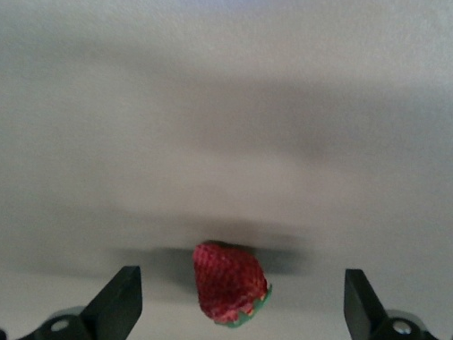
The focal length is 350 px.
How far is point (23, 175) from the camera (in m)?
0.148
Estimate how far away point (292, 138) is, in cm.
15.0
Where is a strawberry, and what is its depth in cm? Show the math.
Location: (234, 291)
Edge pixels: (227, 245), (239, 325)
Size in the image = sqrt((239 - 227)^2 + (325 - 245)^2) = 81 px
Physical size ≈ 3.4 cm
Depth = focal length * physical size / size in the image = 350 * 3.4 / 81 = 14.7 cm
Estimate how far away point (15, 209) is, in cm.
15.2
